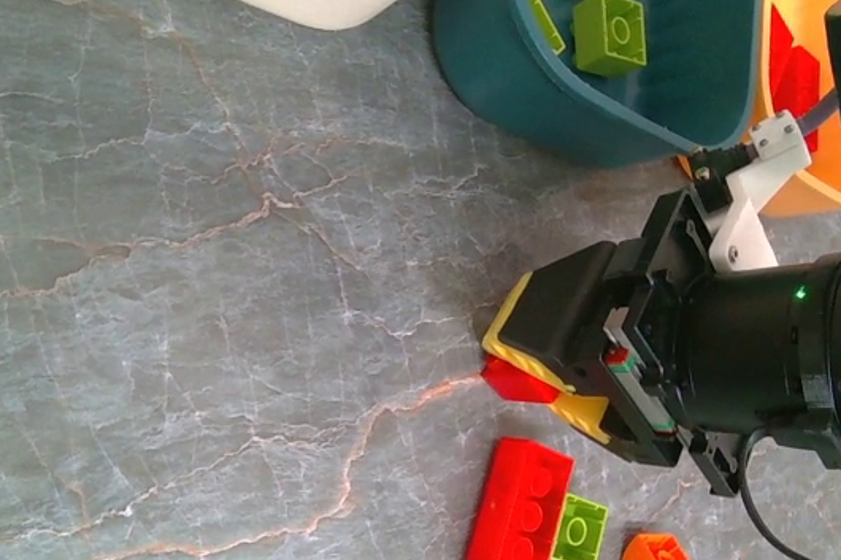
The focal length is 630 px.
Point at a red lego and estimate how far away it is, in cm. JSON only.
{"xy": [527, 479], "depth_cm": 27.7}
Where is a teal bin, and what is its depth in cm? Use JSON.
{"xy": [506, 62], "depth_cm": 24.5}
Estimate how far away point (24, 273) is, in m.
0.192
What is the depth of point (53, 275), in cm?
19.7
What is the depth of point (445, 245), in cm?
28.1
